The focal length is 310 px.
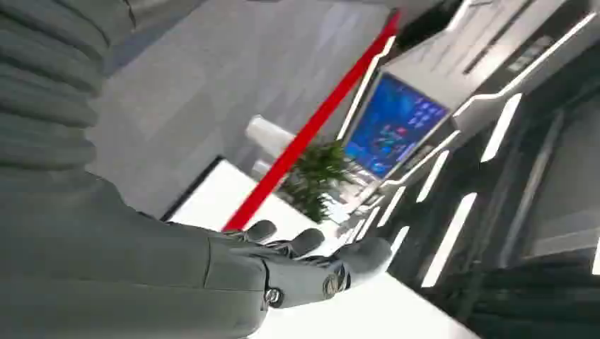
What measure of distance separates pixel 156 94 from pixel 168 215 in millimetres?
974

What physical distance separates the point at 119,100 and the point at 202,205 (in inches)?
40.04

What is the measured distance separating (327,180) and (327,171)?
74 millimetres

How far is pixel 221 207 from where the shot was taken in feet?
6.970

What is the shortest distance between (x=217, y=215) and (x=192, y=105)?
76.5 centimetres

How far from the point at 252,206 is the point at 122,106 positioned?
0.890m

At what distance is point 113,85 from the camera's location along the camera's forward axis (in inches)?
47.88

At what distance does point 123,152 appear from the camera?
1468 mm

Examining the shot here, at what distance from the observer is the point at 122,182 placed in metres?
1.589

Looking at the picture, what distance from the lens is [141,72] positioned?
129.7 centimetres

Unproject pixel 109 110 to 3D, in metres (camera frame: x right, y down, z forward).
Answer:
(-0.799, -0.256, 1.267)

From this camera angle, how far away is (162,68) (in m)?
1.389

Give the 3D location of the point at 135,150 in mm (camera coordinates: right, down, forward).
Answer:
(-833, -109, 1534)

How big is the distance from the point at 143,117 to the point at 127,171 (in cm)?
32.2

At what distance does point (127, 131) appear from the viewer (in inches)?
55.79

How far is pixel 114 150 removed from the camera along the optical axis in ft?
4.643

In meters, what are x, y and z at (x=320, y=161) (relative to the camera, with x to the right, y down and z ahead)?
(0.148, -0.079, 2.360)

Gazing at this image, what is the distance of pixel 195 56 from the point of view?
1.538m
